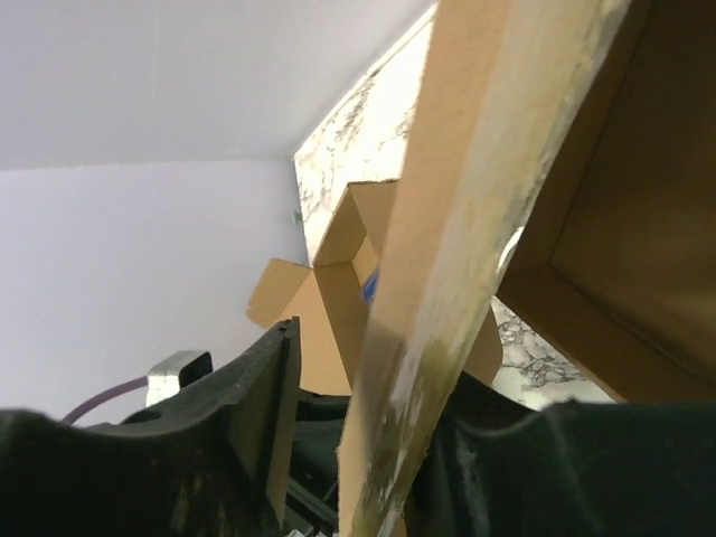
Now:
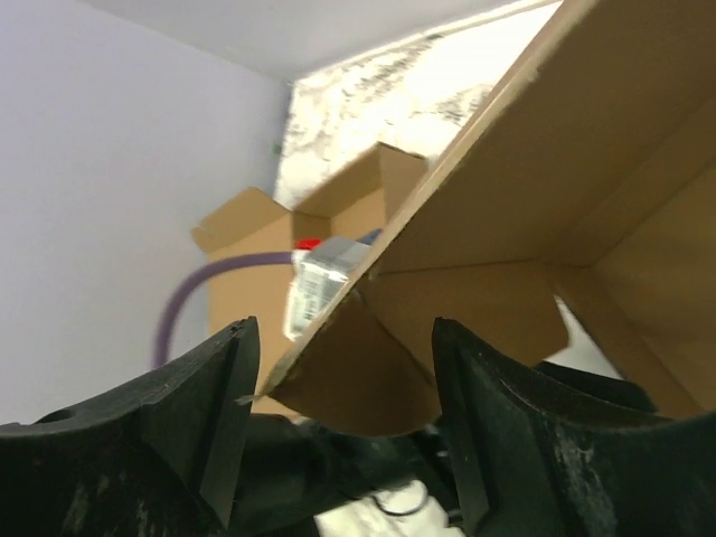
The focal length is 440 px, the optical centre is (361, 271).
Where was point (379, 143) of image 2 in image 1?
[350, 184]
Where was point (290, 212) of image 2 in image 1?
[312, 268]
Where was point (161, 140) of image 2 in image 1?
[200, 245]
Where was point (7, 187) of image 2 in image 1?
[95, 324]
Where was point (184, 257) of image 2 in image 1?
[248, 338]
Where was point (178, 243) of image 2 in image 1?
[240, 326]
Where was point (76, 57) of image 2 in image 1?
[118, 205]
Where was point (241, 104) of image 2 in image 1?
[256, 191]
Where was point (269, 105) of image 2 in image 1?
[280, 183]
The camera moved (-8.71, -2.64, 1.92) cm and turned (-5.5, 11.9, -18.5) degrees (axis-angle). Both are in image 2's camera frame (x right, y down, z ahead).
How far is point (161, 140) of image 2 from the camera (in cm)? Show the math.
Match in image 1: (200, 245)
Lens distortion: small
With the camera's turn undone = (200, 245) rotated by (5.5, -11.9, 18.5) degrees = (111, 126)
Disparity in x = 111 − 161 = -50 px
Pixels from centre = 111 − 361 = -250 px
Depth = (focal length × move right − pixels from centre × move ahead) / disparity = (440 × (-8.71) − (-250) × 1.92) / (-50) = (-3832.4 − (-480)) / (-50) = -3352.4 / (-50) = 67.0 cm
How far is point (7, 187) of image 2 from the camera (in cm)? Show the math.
Match in image 1: (95, 324)
Lens distortion: small
With the camera's turn undone = (95, 324) rotated by (5.5, -11.9, 18.5) degrees = (-46, 169)
Disparity in x = -46 − 7 = -53 px
Pixels from centre = -46 − 361 = -407 px
Depth = (focal length × move right − pixels from centre × move ahead) / disparity = (440 × (-8.71) − (-407) × 1.92) / (-53) = (-3832.4 − (-781.44)) / (-53) = -3050.96 / (-53) = 57.6 cm
